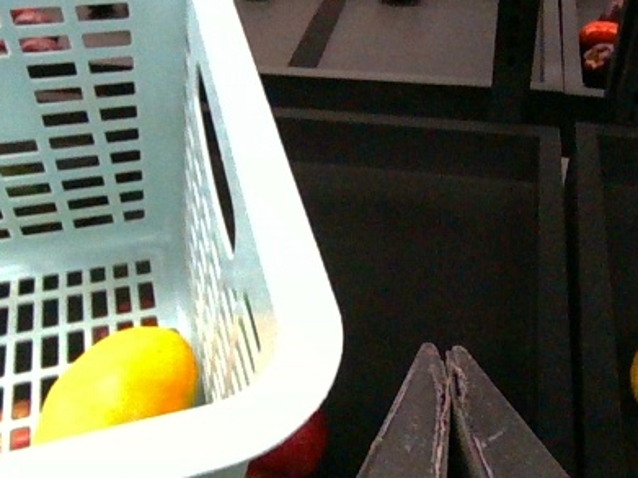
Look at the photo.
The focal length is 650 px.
The forward offset of the mango from the gripper's fingertips along the gripper's axis is 14 cm.
The alignment correction needed for the mango in the gripper frame is 13 cm left and 14 cm down.
